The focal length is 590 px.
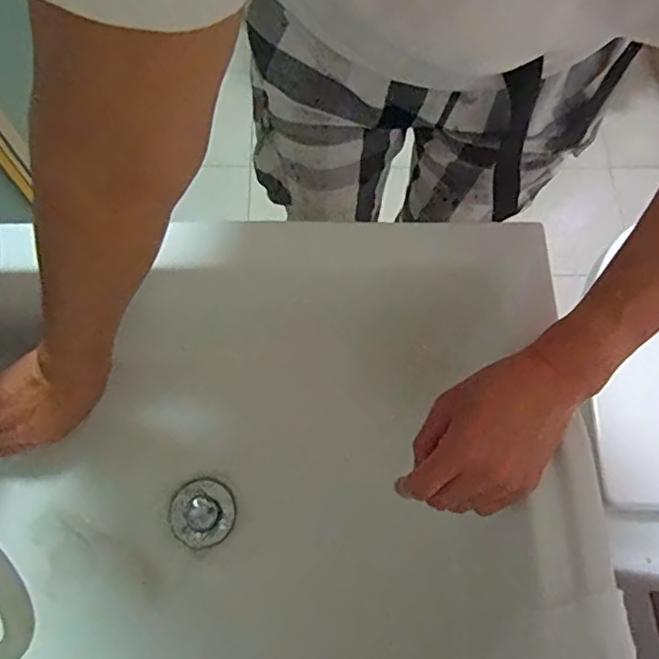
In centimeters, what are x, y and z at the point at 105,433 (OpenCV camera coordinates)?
(-21.7, 10.1, 57.0)

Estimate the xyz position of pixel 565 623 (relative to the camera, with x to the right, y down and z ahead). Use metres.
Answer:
(0.146, 0.182, 0.363)

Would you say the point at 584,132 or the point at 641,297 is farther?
the point at 584,132

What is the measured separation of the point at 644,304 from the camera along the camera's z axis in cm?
37.4

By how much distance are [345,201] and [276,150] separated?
4.41 inches

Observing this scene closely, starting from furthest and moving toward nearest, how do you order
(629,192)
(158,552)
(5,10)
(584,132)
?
(629,192) > (5,10) > (584,132) > (158,552)

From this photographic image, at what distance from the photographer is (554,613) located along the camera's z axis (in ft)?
1.210

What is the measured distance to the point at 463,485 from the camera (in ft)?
1.266

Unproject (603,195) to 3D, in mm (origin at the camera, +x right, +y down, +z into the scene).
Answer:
(691, -339, 1483)

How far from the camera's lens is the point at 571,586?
374mm

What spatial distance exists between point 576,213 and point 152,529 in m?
1.337

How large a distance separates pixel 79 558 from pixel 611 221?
1410 millimetres

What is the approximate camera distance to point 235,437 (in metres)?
0.585

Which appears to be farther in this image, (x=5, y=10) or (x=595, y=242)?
(x=595, y=242)

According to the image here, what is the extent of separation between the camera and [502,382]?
1.292 feet

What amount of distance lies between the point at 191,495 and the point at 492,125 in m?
0.463

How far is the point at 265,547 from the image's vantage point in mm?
549

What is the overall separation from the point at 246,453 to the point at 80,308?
0.234m

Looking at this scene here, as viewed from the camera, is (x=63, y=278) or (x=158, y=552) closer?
(x=63, y=278)

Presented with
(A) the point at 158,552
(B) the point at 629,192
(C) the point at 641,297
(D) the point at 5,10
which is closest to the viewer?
(C) the point at 641,297

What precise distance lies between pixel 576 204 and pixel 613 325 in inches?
49.40

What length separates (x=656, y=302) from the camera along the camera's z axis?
37.4 centimetres

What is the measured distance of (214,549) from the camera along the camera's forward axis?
55.1 cm
